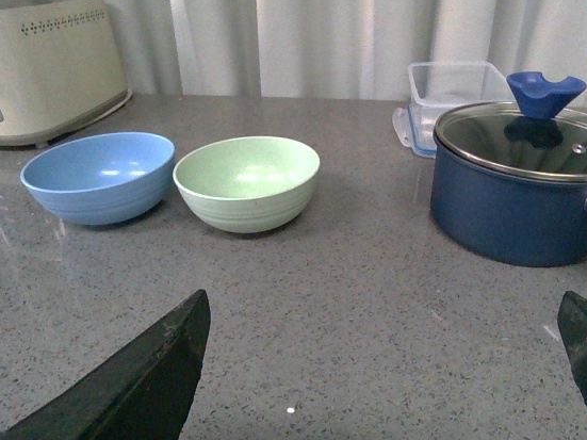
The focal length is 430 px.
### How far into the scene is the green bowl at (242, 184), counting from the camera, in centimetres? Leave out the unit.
44.9

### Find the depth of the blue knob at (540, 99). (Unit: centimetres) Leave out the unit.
33.4

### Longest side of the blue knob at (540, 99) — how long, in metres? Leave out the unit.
0.048

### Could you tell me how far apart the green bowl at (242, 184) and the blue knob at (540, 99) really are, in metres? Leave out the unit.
0.293

